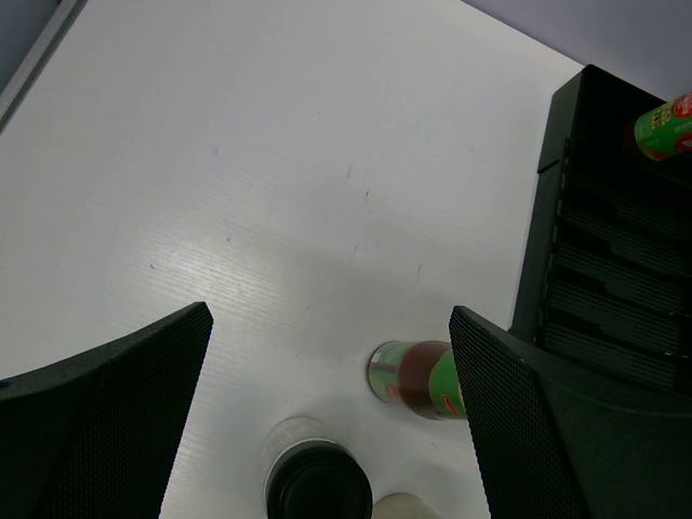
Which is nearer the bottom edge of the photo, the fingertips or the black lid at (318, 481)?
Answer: the black lid at (318, 481)
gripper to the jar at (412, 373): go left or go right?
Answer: right
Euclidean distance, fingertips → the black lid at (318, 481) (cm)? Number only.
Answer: 13.9
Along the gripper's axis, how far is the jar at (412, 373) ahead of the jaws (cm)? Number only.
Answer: 3.6
